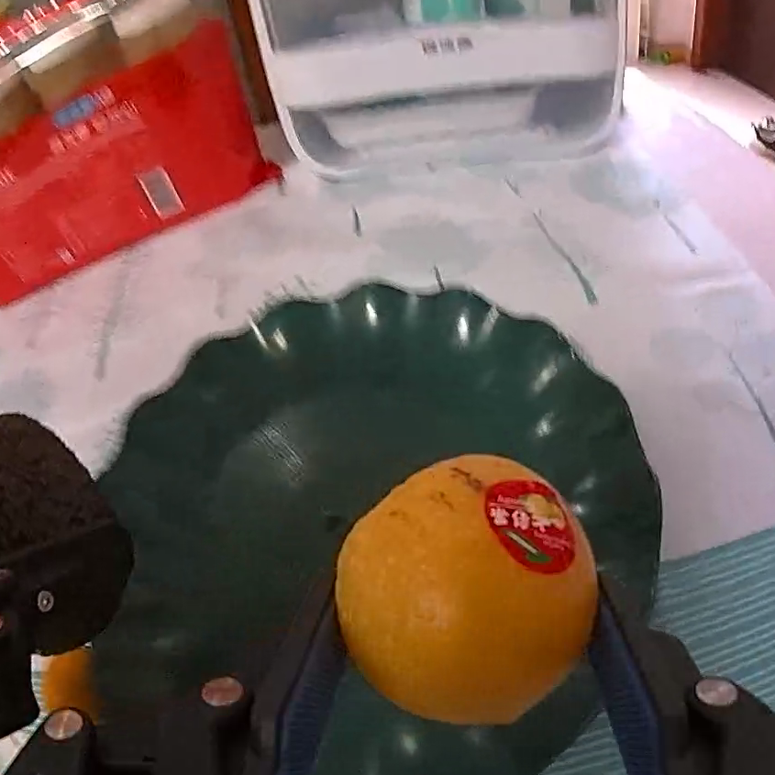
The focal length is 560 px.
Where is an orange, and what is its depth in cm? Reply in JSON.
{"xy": [467, 581], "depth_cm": 8.9}
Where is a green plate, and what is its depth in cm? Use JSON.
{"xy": [238, 482], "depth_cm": 23.2}
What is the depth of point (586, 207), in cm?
34.1
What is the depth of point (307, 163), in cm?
36.9
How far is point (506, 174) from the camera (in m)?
0.370
